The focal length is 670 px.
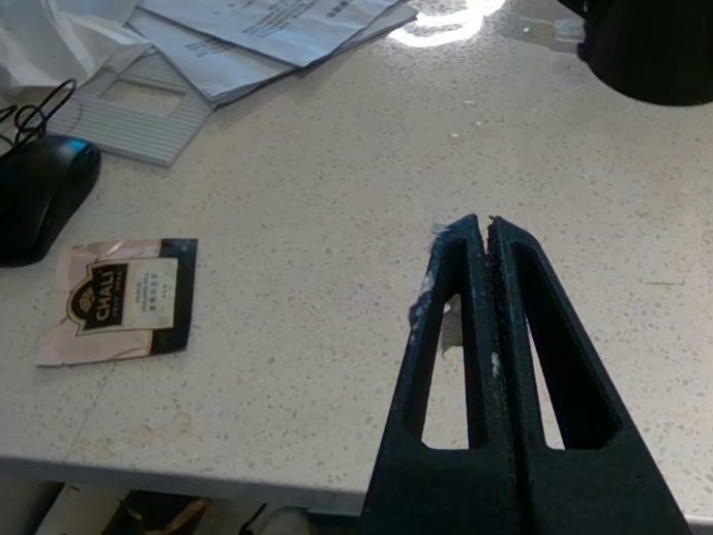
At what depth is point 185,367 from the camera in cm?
41.9

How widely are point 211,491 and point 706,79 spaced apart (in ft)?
1.527

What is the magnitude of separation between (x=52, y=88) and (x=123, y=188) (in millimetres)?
133

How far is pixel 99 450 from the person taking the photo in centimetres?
39.3

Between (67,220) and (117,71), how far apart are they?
159mm

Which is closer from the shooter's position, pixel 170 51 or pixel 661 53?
pixel 661 53

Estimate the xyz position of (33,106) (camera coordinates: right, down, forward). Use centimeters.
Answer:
(-25.6, -13.0, 55.8)

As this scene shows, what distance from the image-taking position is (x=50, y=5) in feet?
1.943

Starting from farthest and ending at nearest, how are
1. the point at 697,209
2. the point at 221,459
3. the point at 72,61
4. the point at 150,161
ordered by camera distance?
the point at 72,61, the point at 150,161, the point at 697,209, the point at 221,459

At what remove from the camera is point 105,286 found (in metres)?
0.452

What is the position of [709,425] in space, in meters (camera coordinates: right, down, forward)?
(0.201, 0.090, 0.360)

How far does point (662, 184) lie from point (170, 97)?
396 mm

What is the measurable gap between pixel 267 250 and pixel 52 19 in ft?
0.996

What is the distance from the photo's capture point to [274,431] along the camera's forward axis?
0.388 metres

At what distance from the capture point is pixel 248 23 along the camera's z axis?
2.031 feet

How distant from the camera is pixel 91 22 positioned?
0.610 m

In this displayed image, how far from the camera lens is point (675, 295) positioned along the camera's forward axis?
1.358 ft

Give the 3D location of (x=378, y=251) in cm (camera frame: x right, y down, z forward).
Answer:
(1.6, -1.1, 45.6)

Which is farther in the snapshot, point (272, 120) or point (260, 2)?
point (260, 2)

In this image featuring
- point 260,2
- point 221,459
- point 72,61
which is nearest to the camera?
point 221,459

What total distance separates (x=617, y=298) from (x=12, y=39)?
531mm

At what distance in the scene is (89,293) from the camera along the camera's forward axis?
45.0 cm

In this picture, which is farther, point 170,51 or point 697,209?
point 170,51
